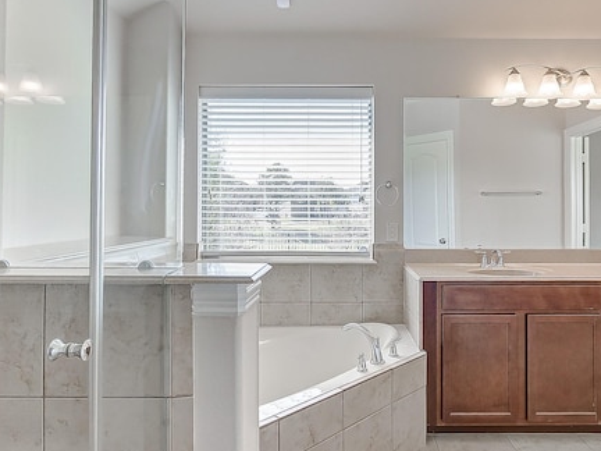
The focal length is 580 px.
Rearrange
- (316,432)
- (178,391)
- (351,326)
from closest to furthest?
(178,391) → (316,432) → (351,326)

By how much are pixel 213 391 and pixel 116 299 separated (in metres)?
0.34

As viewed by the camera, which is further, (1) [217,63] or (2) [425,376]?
(1) [217,63]

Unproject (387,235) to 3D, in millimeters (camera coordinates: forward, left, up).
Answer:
(3542, -533, -63)

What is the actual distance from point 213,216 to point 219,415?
2217mm

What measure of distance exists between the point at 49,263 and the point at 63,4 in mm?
723

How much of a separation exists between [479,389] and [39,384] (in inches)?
86.5

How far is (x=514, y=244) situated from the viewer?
3.52 m

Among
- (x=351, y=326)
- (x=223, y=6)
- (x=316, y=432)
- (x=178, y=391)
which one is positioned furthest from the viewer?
(x=223, y=6)

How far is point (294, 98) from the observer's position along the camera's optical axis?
11.9ft

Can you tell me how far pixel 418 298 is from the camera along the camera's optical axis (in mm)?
3032

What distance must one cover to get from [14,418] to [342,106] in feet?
8.65

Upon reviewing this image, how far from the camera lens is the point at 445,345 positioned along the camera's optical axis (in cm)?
297

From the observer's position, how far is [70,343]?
1.46m

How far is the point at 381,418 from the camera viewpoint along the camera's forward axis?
8.51 feet

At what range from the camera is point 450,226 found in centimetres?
355

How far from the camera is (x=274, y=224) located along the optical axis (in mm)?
3654

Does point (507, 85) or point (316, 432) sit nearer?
point (316, 432)

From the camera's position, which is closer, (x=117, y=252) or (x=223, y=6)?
(x=117, y=252)

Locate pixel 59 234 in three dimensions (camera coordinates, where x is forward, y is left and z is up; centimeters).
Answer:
(162, 64, -2)

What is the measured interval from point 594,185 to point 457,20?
1.31 metres

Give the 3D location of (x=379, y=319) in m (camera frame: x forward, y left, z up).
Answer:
(3.53, -0.48, -0.57)

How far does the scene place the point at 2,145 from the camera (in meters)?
1.54
